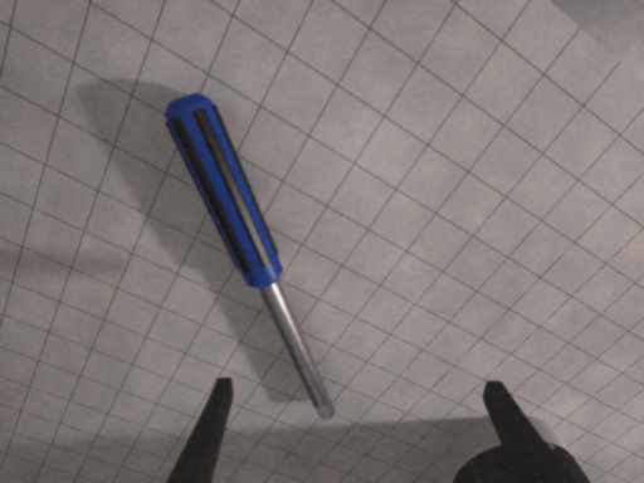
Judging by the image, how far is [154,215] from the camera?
14.2 cm

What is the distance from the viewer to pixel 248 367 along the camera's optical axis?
177mm

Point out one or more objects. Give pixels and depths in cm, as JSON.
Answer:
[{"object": "screwdriver", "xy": [240, 225], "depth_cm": 12.7}]

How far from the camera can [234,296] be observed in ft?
0.520

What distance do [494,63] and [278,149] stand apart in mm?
81

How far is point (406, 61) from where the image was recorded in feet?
0.394

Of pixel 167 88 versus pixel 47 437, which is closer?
pixel 167 88

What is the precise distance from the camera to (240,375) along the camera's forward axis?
7.03 inches

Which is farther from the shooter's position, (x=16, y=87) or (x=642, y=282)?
(x=642, y=282)

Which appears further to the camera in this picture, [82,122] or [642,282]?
[642,282]

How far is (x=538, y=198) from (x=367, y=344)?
3.85 inches

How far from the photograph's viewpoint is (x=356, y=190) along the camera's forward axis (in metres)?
0.139

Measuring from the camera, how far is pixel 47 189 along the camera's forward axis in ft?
0.447

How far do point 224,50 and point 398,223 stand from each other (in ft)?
0.292

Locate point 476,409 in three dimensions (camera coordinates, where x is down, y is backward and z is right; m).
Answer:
(0.091, -0.192, 0.084)

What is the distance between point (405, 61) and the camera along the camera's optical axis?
12.0 cm

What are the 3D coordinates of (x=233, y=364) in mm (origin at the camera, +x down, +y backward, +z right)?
(61, -175, -44)

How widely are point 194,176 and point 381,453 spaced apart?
7.32 inches
